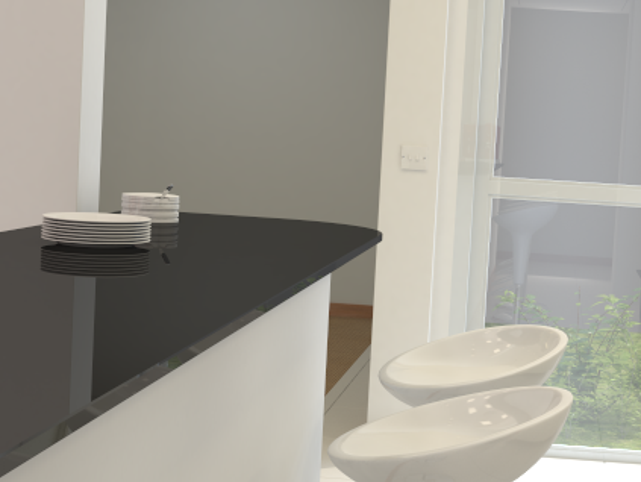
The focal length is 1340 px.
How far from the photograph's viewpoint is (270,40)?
1030cm

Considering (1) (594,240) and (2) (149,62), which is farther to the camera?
(2) (149,62)

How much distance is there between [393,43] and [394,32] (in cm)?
5

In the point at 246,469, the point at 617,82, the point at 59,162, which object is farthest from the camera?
the point at 617,82

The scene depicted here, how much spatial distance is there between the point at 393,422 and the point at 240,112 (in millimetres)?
7924

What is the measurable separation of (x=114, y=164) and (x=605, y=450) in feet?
18.3

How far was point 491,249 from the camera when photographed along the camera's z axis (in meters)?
6.11

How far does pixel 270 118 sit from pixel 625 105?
4.74m

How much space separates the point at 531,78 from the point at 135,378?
483cm

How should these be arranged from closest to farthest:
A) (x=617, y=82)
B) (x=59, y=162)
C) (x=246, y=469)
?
(x=246, y=469) < (x=59, y=162) < (x=617, y=82)

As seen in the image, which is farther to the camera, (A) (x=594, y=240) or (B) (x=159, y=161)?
(B) (x=159, y=161)

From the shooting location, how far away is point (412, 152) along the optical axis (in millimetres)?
5969

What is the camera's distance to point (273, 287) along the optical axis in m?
2.20

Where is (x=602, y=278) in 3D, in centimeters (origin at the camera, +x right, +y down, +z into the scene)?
(128, 17, 603)

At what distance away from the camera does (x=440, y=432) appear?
8.52ft

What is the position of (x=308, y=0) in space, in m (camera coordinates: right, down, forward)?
(-0.08, -1.82, 10.23)

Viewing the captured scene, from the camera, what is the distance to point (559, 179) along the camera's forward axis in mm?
6029

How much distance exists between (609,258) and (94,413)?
4969mm

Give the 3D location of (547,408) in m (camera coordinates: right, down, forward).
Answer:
(0.42, 0.31, 2.48)

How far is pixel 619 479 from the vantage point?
18.9ft

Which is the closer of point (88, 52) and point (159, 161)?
point (88, 52)

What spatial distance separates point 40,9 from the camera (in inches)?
131

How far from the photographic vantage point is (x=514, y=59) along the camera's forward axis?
237 inches
